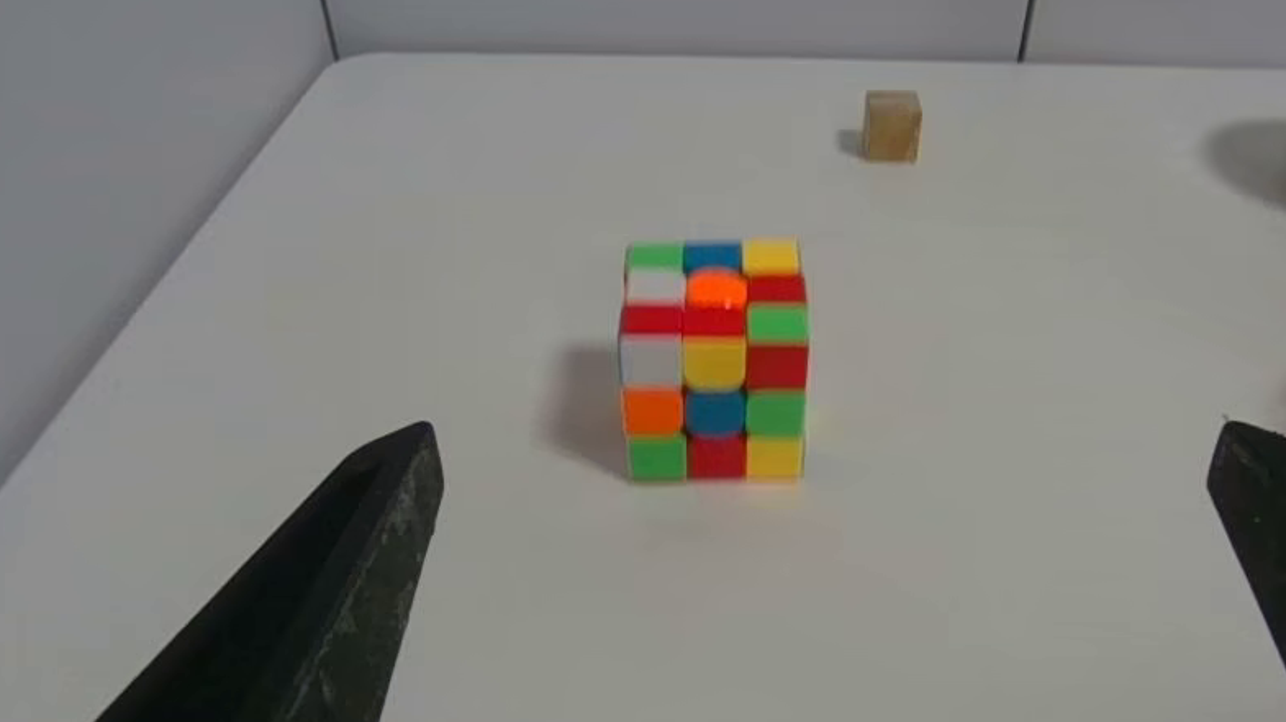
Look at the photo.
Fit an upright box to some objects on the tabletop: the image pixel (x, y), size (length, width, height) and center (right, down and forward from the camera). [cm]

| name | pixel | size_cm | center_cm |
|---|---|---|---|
| green object | [651, 459] | [1.8, 0.4, 1.5] | [0.5, 3.3, 33.3] |

